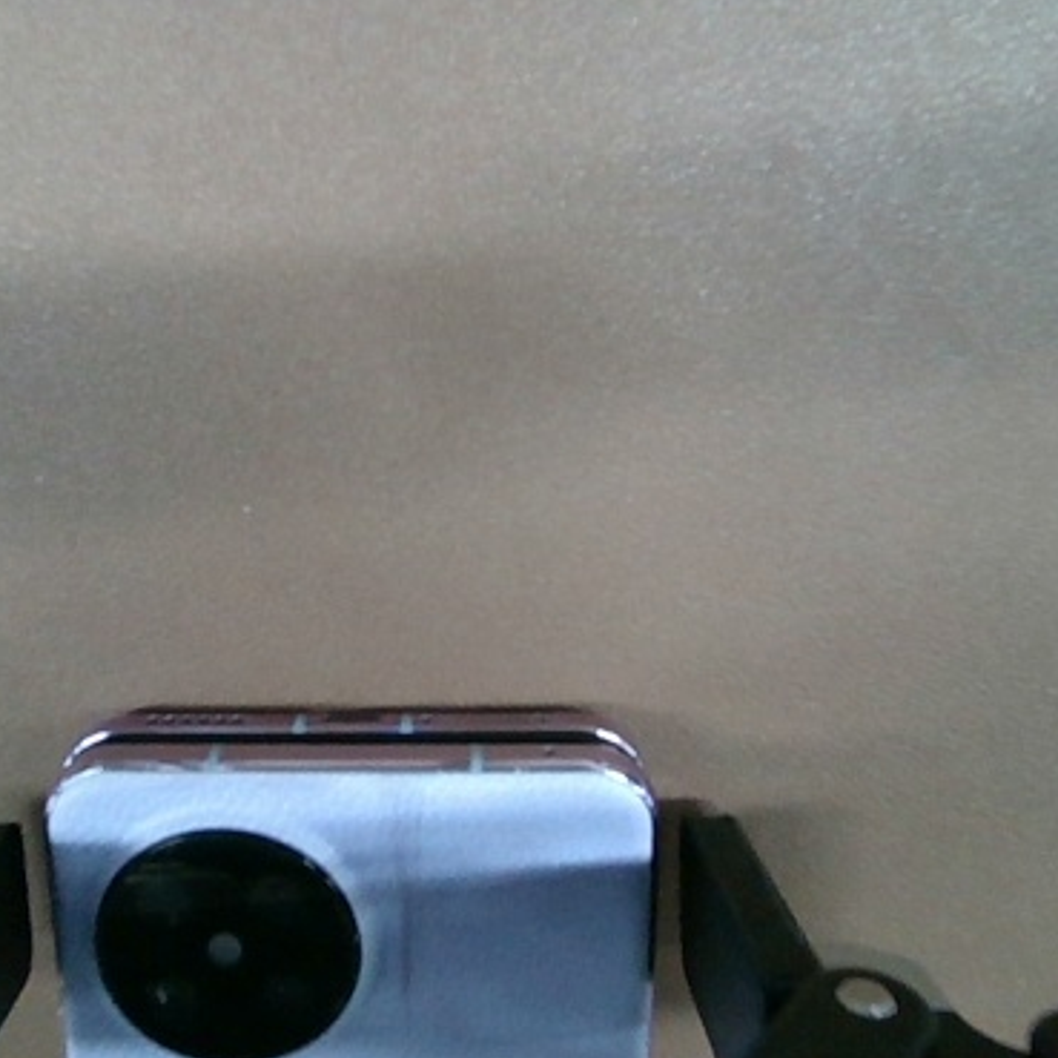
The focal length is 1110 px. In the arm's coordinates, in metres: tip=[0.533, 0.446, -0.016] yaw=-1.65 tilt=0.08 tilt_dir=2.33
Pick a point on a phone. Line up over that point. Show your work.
Phone: at (356, 918)
Spot straight below the gripper: (355, 838)
Offset right in the picture ≈ 0.004 m
Offset up in the picture ≈ 0.006 m, ignoring height (the point only appears below the landing spot because of the viewpoint)
Picture right, in the arm's axes = (cos(yaw), sin(yaw)) = (cos(-1.65), sin(-1.65)) = (-0.079, -0.997)
Picture up, in the arm's axes = (-sin(yaw), cos(yaw)) = (0.997, -0.079)
Move = offset right × picture right + offset up × picture up = 0.004 × (-0.079, -0.997) + 0.006 × (0.997, -0.079) = (0.006, -0.004) m
New position = tip + move = (0.533, 0.446) + (0.006, -0.004) = (0.539, 0.442) m
Length of the move = √(0.006² + (-0.004)²) = 0.007 m
Lined up to begin with (within 0.02 m)? 0.007 < 0.02, so yes
